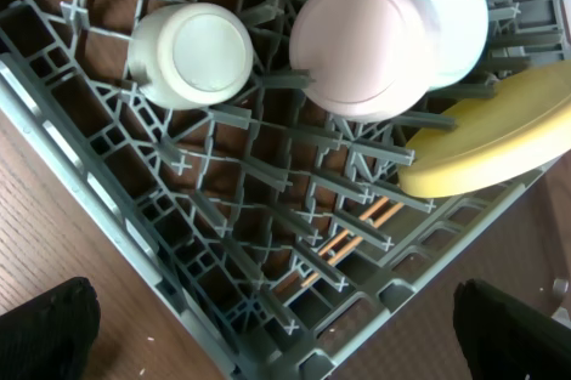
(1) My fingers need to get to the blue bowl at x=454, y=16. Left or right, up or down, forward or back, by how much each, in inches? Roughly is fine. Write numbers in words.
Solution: Right: six inches, up: two inches, forward: eleven inches.
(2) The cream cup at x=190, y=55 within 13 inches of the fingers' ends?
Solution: Yes.
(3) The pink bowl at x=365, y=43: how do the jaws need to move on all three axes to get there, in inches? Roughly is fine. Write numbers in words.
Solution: Right: three inches, up: one inch, forward: nine inches.
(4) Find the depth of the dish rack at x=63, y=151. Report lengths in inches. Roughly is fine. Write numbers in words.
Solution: Nine inches.
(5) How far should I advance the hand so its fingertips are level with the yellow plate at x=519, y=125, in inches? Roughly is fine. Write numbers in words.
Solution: Eight inches.
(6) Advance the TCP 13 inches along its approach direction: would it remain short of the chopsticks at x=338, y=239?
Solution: No.
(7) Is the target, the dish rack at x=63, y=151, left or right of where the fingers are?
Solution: Left.
